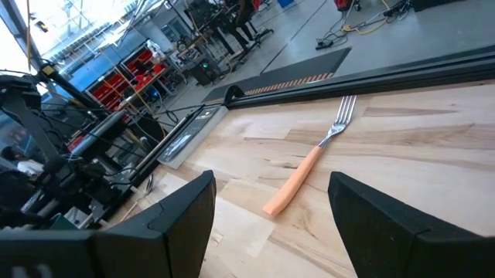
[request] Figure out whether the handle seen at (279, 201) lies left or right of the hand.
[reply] right
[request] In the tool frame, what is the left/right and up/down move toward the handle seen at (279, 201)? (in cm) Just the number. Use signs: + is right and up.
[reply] (2.2, -11.6)
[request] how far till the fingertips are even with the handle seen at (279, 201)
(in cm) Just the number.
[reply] 15.8
